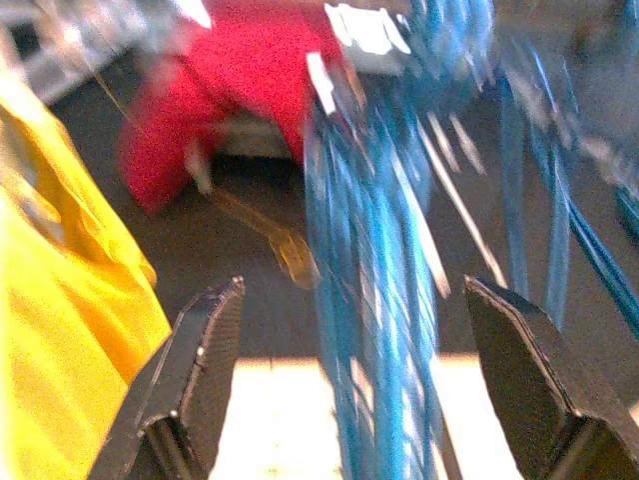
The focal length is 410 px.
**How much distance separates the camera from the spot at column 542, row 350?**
Depth: 7.8 cm.

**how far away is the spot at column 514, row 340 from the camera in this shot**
Roughly 8.1 cm.

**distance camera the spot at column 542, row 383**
7.4 cm, roughly.

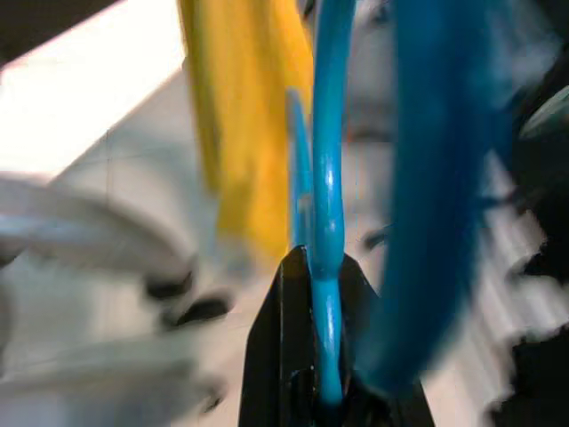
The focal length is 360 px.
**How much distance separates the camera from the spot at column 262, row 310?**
Depth: 7.9 cm.

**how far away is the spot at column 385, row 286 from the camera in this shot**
Roughly 6.2 cm.

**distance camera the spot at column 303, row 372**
6.6 cm, roughly.

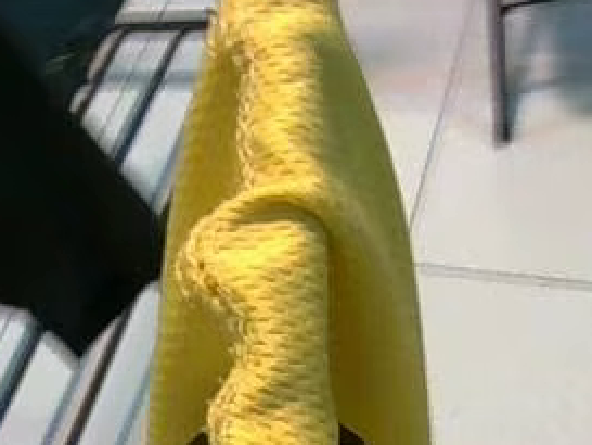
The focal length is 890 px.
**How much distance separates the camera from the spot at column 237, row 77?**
Depth: 12.4 cm.

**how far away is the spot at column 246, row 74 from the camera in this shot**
Roughly 12.0 cm.

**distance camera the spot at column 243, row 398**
8.0 cm, roughly.

